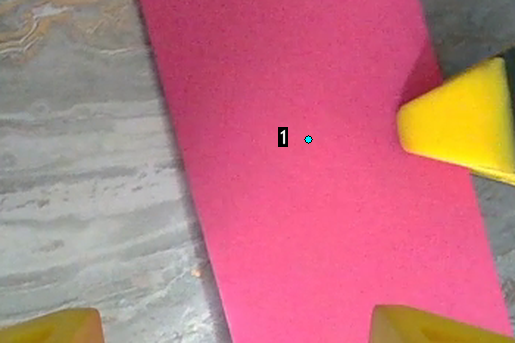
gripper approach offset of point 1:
10 centimetres
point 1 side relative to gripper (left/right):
Right
